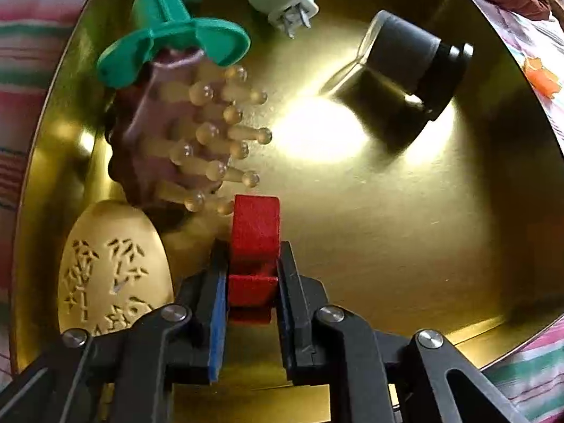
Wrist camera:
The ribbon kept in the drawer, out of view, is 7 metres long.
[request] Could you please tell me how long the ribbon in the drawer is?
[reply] The ribbon in the drawer is 7 metres long.
[request] Checking: how far is the gold tray @ [436, 217] from the grey-black cylinder @ [410, 64]?
[reply] About 0.093 m.
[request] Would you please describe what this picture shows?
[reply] A black gripper is at a red block in a shiny gold tray that also holds a green-handled object with knobbly bristles, a patterned yellow oval and a grey-black cylinder.
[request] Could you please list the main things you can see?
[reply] Red block, gold tray, green-handled brush, yellow patterned oval, grey-black cylinder, gripper, striped fabric
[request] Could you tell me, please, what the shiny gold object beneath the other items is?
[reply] A gold tray
[request] Please work out how wide the red block @ [254, 249] is.
[reply] roughly 0.017 m
